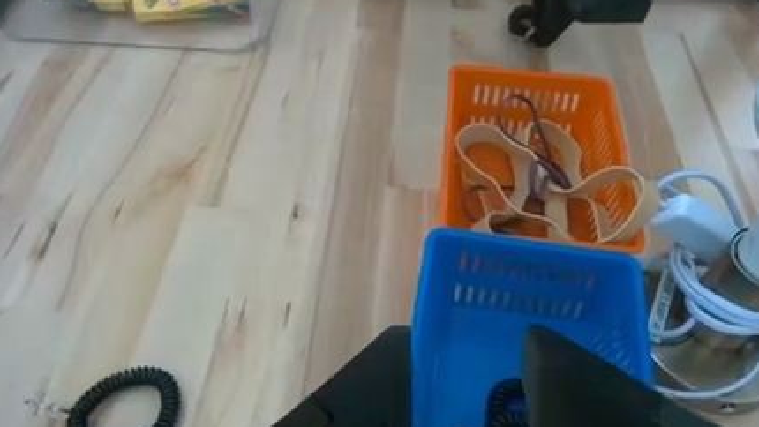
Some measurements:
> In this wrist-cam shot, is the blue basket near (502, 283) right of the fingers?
yes
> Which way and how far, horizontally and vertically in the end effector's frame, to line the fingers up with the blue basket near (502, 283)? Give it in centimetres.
3.5 cm to the right, 7.3 cm down
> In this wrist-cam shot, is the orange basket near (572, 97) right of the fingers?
yes
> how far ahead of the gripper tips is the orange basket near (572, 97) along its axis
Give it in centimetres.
about 32.3 cm
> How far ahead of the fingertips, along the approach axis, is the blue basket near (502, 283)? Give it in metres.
about 0.204 m
